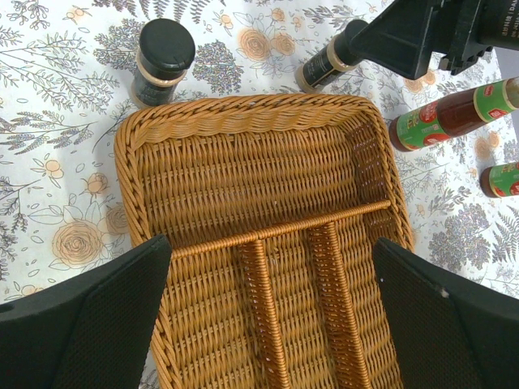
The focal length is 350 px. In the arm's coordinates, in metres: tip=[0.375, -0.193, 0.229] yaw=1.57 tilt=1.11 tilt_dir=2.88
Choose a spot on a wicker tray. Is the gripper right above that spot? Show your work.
Wicker tray: at (257, 174)
Where the gripper would land: (186, 249)
Error right in the image ≈ 0.086 m
Error up in the image ≈ 0.084 m
Image right, in the arm's axes = (cos(yaw), sin(yaw)) = (cos(1.57), sin(1.57)) = (0.001, 1.000)
Image up, in the arm's axes = (-sin(yaw), cos(yaw)) = (-1.000, 0.001)
Move = error right × image right + error up × image up = 0.086 × (0.001, 1.000) + 0.084 × (-1.000, 0.001) = (-0.084, 0.086) m
New position = tip + move = (0.375, -0.193) + (-0.084, 0.086) = (0.291, -0.107) m
Distance to move = √((-0.084)² + 0.086²) = 0.120 m
Lined up (within 0.02 m)? 0.120 ≥ 0.02, so no
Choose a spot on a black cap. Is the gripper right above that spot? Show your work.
Black cap: at (167, 42)
Where the gripper would land: (186, 249)
Error right in the image ≈ -0.032 m
Error up in the image ≈ 0.151 m
Image right, in the arm's axes = (cos(yaw), sin(yaw)) = (cos(1.57), sin(1.57)) = (0.001, 1.000)
Image up, in the arm's axes = (-sin(yaw), cos(yaw)) = (-1.000, 0.001)
Move = error right × image right + error up × image up = -0.032 × (0.001, 1.000) + 0.151 × (-1.000, 0.001) = (-0.151, -0.032) m
New position = tip + move = (0.375, -0.193) + (-0.151, -0.032) = (0.224, -0.225) m
Distance to move = √((-0.151)² + (-0.032)²) = 0.154 m
Lined up (within 0.02 m)? 0.154 ≥ 0.02, so no
